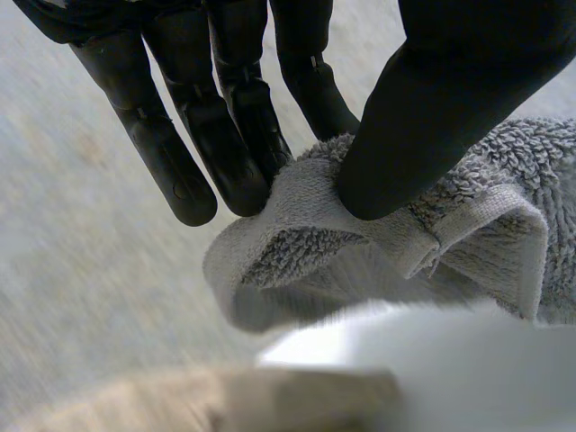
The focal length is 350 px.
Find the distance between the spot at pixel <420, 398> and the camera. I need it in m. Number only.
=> 0.278
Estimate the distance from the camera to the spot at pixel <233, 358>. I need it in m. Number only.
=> 0.550
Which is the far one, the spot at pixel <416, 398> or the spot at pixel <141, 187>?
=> spot at pixel <141, 187>
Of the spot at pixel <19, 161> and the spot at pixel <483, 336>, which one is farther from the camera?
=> spot at pixel <19, 161>
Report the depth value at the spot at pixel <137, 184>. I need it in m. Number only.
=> 0.531
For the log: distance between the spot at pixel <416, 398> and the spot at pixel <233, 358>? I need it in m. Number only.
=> 0.337
